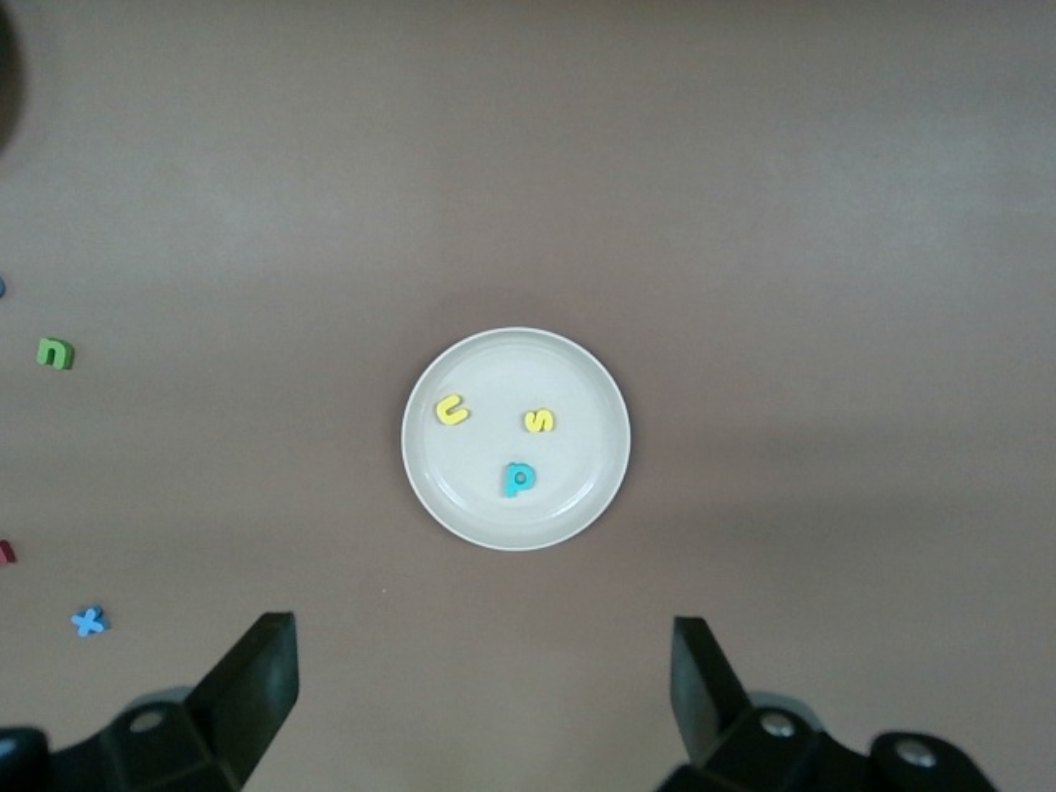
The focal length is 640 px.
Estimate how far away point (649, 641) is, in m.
0.605
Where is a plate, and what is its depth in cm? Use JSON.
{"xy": [515, 441], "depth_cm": 57.1}
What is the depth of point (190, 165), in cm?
53.8
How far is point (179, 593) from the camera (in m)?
0.596
